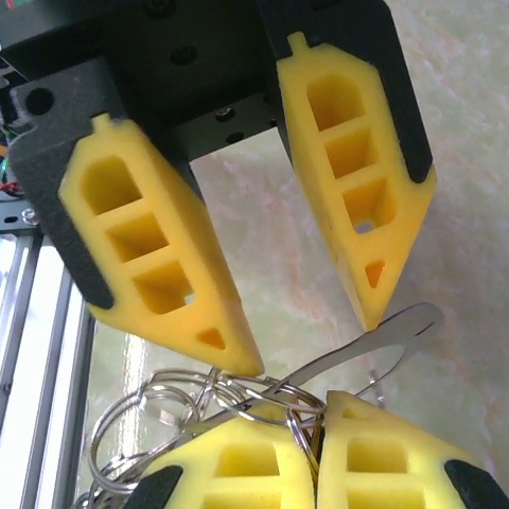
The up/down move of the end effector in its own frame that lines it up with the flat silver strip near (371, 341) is 11 centimeters down.
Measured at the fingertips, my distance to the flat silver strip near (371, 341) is 21 centimeters.
